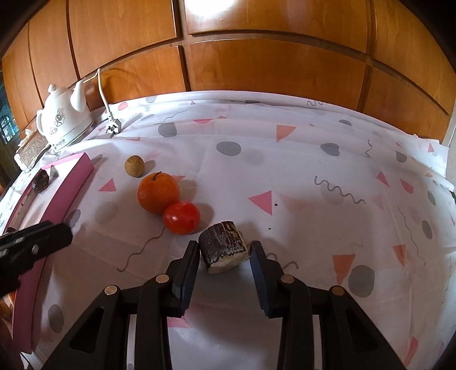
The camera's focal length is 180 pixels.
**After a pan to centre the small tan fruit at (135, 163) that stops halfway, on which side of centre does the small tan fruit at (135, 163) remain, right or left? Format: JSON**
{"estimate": "left"}

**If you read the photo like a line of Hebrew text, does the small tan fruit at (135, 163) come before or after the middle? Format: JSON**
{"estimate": "after"}

